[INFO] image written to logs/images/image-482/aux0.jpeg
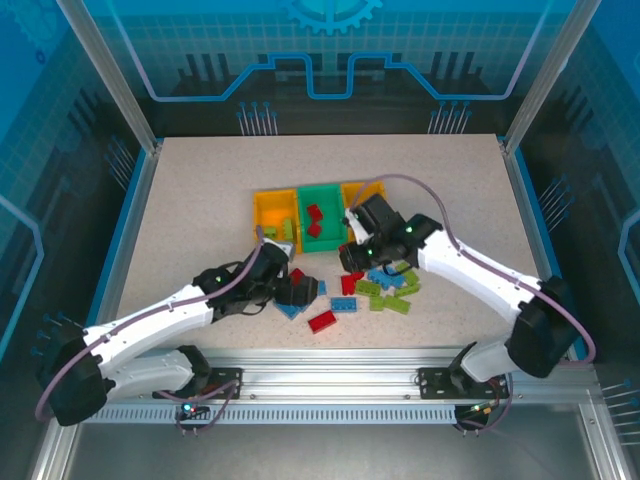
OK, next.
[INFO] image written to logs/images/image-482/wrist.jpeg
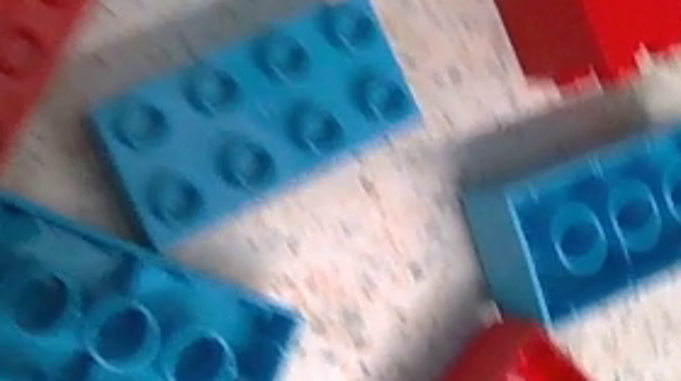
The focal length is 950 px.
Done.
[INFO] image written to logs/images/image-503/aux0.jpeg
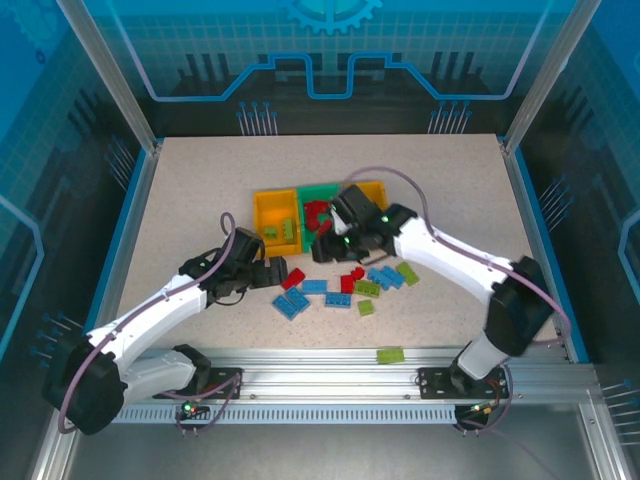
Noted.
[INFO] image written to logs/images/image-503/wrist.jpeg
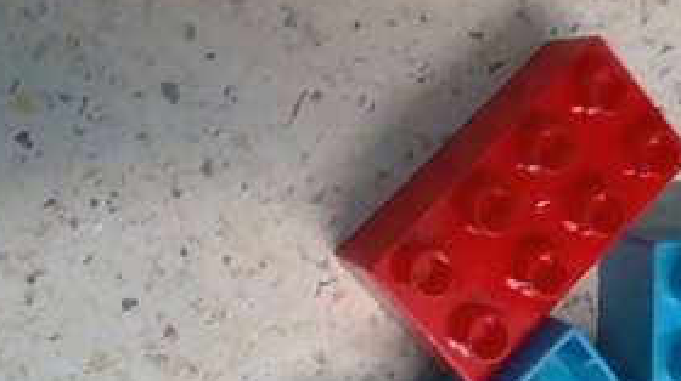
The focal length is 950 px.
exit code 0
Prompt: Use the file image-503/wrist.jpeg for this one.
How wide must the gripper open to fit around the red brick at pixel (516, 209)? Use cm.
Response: 3.6 centimeters, roughly.

